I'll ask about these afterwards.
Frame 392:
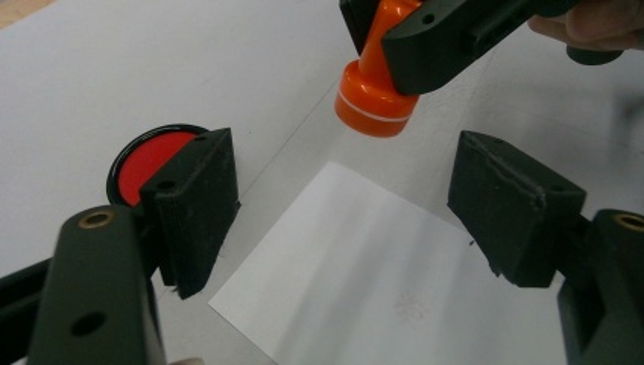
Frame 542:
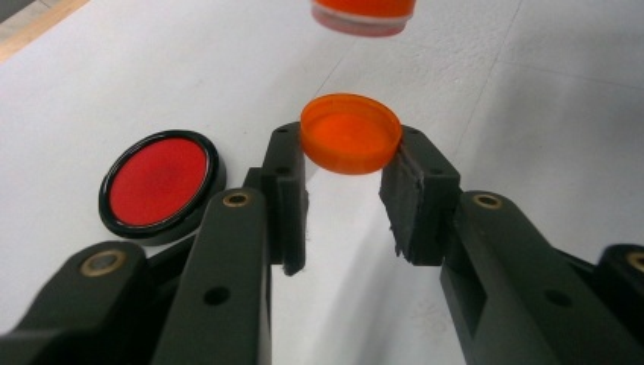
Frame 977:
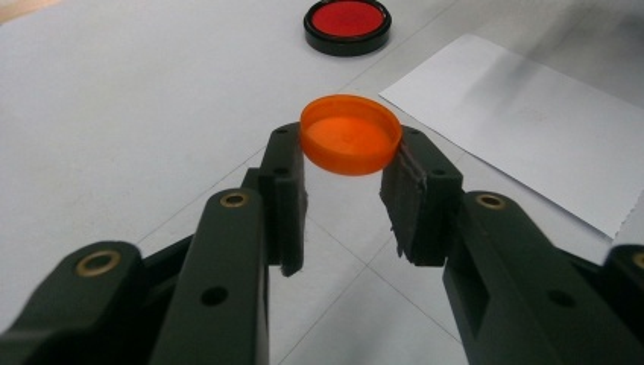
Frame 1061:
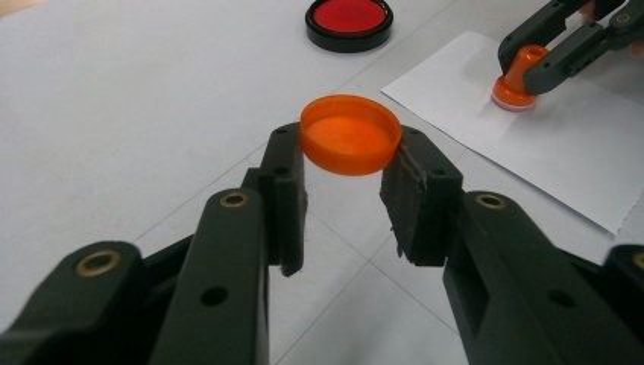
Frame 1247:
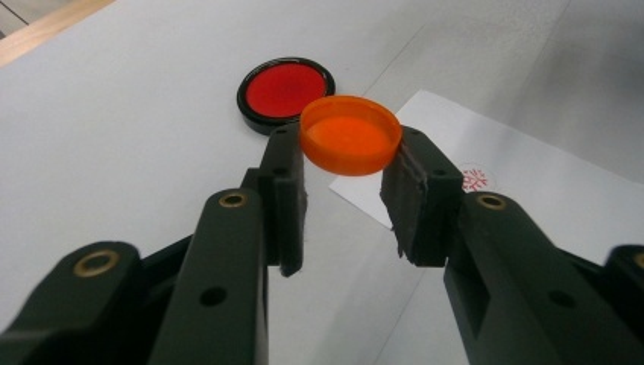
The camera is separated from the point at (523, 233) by 6.4cm.
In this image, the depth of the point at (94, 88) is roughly 26.1cm.
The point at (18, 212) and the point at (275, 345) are 18.1cm apart.
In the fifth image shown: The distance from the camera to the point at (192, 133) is 22.6cm.
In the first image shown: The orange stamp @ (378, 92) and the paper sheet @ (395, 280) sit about 9.7cm from each other.
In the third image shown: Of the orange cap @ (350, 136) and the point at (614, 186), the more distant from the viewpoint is the point at (614, 186).
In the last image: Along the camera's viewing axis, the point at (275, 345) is 14.8cm out.
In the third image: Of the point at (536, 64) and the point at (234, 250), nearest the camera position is the point at (234, 250).
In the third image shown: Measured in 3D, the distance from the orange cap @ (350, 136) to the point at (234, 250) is 6.1cm.
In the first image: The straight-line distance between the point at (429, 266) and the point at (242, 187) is 11.1cm.
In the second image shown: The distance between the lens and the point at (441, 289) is 13.4cm.
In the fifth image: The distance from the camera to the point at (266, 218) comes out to 8.1cm.
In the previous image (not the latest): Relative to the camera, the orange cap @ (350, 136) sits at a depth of 10.8cm.
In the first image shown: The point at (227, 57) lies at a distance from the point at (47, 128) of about 13.4cm.
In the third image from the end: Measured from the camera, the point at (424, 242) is 8.9cm away.
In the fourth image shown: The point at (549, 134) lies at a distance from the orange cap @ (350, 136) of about 15.0cm.
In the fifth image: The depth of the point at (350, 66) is 25.2cm.
